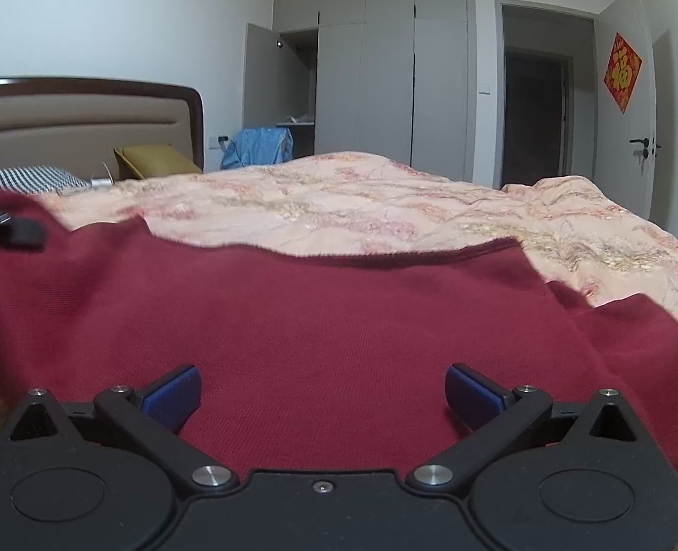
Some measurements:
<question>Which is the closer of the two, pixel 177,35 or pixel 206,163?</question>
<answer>Pixel 177,35</answer>
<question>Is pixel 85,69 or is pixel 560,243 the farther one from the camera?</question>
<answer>Pixel 85,69</answer>
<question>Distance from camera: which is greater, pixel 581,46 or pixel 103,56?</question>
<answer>Pixel 581,46</answer>
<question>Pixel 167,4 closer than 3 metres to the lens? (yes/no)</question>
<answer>Yes</answer>
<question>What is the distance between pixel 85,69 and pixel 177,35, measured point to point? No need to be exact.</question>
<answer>Approximately 0.8 metres</answer>
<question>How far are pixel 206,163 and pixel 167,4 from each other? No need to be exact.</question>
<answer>Approximately 1.3 metres</answer>
